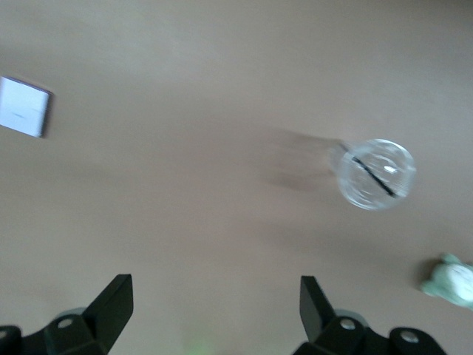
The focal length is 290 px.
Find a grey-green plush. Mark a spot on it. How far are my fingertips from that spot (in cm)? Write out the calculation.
Where the fingertips would meet: at (219, 282), depth ~ 16.4 cm
Grey-green plush: at (450, 280), depth ~ 52.5 cm
Ahead = object depth - fingertip depth = 52.5 - 16.4 = 36.1 cm
Right of the fingertips ~ 40.3 cm
Down from the fingertips ~ 12.9 cm
Distance = sqrt(ahead**2 + right**2 + down**2) = sqrt(36.1**2 + 40.3**2 + 12.9**2) = 55.6 cm
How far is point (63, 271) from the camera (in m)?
0.604
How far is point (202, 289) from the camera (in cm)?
60.5
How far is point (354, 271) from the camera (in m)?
0.584
